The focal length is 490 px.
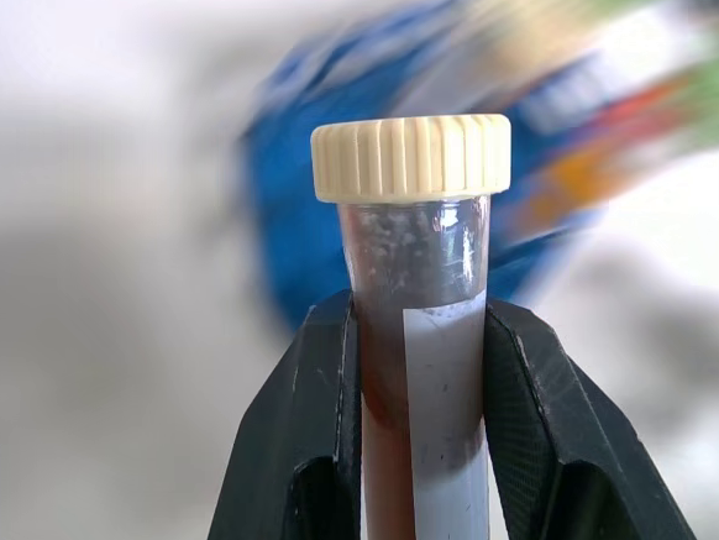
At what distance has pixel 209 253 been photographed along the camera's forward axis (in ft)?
0.624

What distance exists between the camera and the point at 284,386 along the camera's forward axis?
0.067 metres

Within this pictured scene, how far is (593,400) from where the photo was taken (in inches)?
2.52

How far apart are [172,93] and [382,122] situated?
16.2cm

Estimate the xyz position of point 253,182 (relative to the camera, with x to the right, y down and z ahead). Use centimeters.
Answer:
(-4.4, -3.7, 20.6)

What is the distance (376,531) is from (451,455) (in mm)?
26

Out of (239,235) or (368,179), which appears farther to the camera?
(239,235)

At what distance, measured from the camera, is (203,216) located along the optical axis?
194mm

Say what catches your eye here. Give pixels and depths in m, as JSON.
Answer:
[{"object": "tube", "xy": [412, 242], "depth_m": 0.077}]

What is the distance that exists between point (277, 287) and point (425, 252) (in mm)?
127

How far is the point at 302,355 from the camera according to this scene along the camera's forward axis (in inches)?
2.87

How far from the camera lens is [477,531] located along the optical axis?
92 mm

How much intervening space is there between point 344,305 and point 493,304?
0.026m

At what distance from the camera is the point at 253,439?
2.43 inches

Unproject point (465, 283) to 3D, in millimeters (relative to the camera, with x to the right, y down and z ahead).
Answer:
(17, 2, 80)

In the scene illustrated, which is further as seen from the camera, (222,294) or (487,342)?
(222,294)

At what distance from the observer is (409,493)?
88 mm
